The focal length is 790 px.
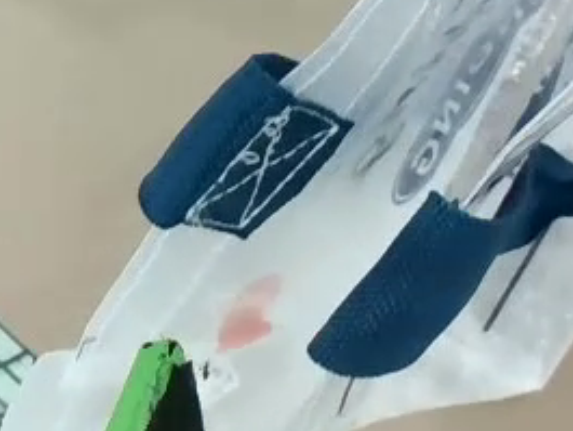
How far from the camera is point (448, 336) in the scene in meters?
0.377

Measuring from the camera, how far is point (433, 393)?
38.0 cm

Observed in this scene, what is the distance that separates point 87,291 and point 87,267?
14 mm

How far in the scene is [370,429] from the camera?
39.0cm

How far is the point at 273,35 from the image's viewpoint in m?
0.415

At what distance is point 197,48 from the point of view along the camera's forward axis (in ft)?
1.401

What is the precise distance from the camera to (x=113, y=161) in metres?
0.441

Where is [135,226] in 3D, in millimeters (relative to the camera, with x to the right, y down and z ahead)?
(-84, 6, 434)

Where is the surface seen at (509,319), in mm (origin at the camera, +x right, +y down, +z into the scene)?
(108, 51, 370)

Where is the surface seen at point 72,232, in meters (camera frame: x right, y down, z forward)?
(-0.124, 0.011, 0.447)

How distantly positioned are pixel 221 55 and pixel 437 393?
0.211 meters

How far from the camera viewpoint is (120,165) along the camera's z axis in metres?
0.440

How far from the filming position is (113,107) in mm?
443

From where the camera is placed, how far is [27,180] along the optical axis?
458 mm
